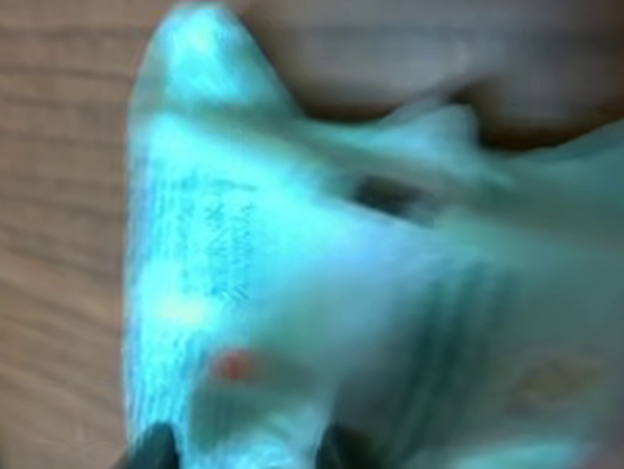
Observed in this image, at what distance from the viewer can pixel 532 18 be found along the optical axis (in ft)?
0.305

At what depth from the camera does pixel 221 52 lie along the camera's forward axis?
0.350ft

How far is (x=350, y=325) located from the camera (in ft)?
0.316

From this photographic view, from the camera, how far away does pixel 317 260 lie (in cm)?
9.7

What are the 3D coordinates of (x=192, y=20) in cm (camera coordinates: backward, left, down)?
(-10.8, 2.1, -3.8)

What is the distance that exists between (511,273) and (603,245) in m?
0.013

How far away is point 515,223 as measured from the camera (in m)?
0.091

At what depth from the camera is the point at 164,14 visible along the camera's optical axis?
111mm

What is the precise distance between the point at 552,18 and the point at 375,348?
2.13 inches

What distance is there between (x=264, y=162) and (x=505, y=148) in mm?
38

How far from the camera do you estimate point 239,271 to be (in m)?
0.102

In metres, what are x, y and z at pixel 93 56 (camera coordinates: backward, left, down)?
(-0.118, 0.043, -0.035)

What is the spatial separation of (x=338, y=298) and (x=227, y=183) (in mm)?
26

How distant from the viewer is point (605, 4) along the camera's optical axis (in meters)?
0.090

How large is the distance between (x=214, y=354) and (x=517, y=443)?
0.051m

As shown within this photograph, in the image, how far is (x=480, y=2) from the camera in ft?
0.309

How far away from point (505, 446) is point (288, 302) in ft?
0.139

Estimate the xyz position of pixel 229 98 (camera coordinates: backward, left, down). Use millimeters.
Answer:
(-106, 14, -23)
